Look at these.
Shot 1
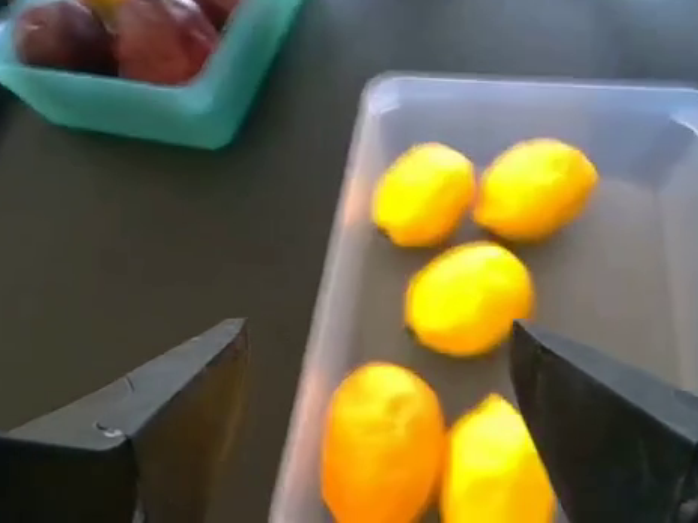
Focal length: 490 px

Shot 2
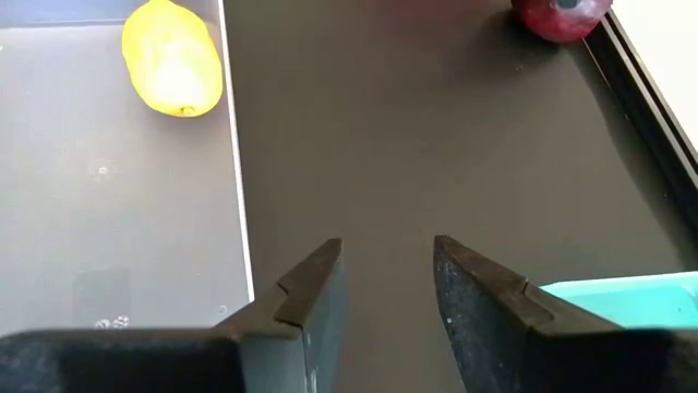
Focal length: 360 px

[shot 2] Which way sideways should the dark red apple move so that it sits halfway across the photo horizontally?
left

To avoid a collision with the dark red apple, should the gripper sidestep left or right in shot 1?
right

